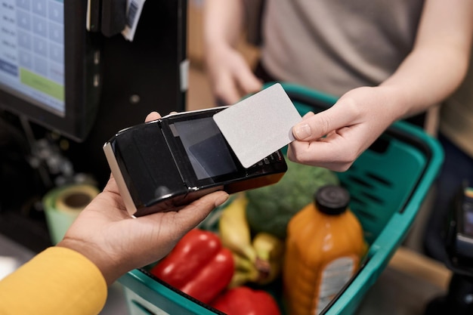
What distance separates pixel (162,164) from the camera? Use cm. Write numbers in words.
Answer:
seventy-three centimetres
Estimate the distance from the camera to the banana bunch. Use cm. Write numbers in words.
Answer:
ninety-four centimetres
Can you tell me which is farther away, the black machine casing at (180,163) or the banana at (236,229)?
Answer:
the banana
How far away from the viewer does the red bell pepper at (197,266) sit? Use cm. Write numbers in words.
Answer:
eighty-eight centimetres
